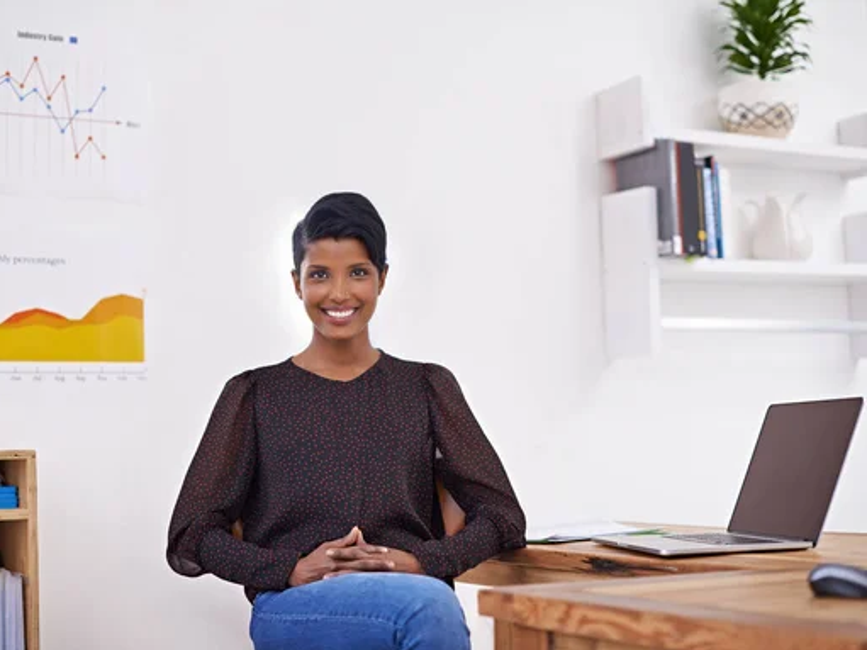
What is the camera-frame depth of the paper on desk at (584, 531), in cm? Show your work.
Edge pixels: (528, 543), (647, 528)
True size across the view ≈ 21.8 cm
Apparent size = sqrt((647 - 528)^2 + (543 - 528)^2) = 120 px
Focal length ≈ 1240 px
Distance from the camera = focal length * true size / apparent size = 1240 * 21.8 / 120 = 225.3 cm
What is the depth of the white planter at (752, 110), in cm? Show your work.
Edge pixels: (716, 106), (798, 106)
True size across the view ≈ 23.6 cm
Apparent size = 798 - 716 = 82 px
Distance from the camera = focal length * true size / apparent size = 1240 * 23.6 / 82 = 356.9 cm
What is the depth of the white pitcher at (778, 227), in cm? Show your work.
Edge pixels: (746, 235), (811, 235)
True size across the view ≈ 18.7 cm
Apparent size = 811 - 746 = 65 px
Distance from the camera = focal length * true size / apparent size = 1240 * 18.7 / 65 = 356.7 cm
